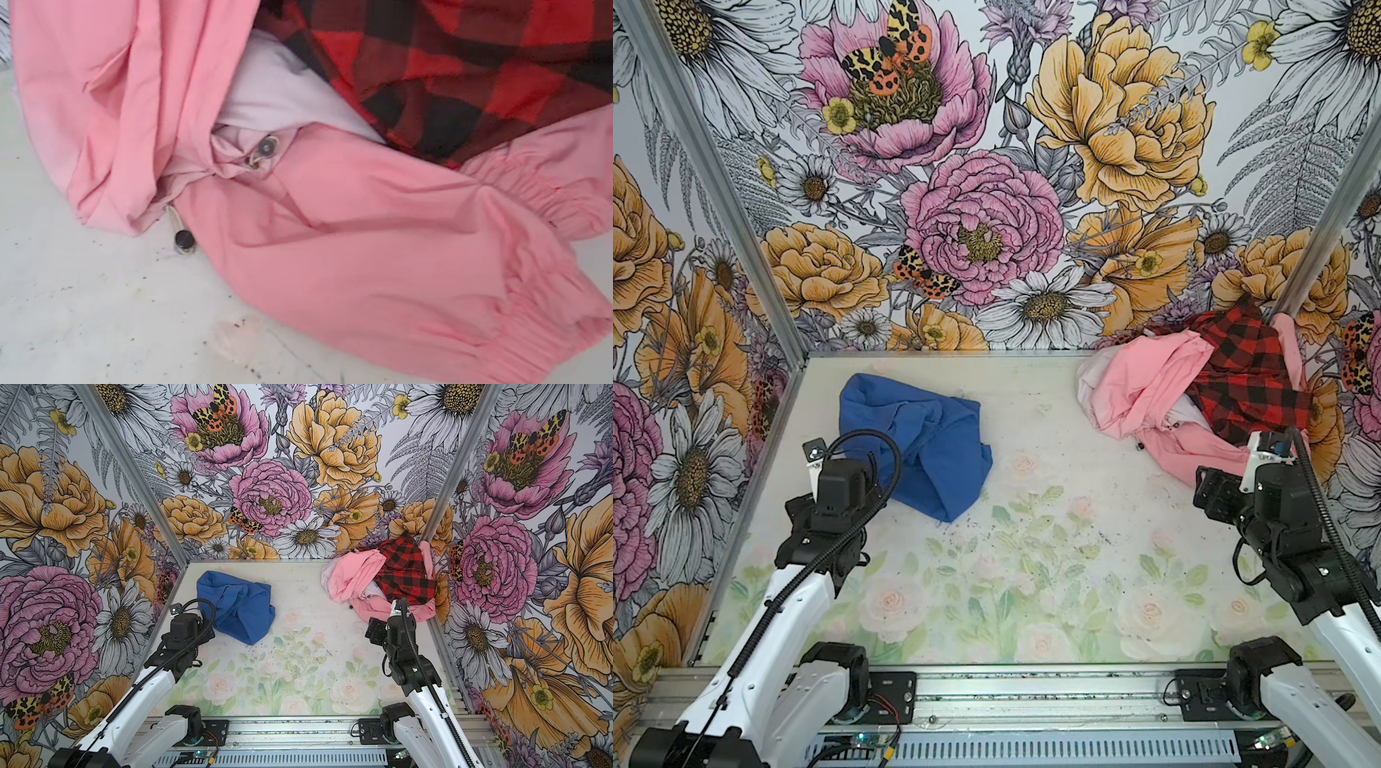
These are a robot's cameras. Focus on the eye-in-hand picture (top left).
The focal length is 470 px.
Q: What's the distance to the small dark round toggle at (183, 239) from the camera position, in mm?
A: 344 millimetres
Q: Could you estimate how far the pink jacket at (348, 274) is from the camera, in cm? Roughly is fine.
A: 26 centimetres
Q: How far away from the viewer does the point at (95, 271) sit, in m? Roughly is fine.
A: 0.35 metres
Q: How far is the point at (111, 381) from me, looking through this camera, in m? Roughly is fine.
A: 0.30 metres
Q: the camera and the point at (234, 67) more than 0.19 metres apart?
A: yes
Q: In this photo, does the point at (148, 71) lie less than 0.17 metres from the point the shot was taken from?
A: no
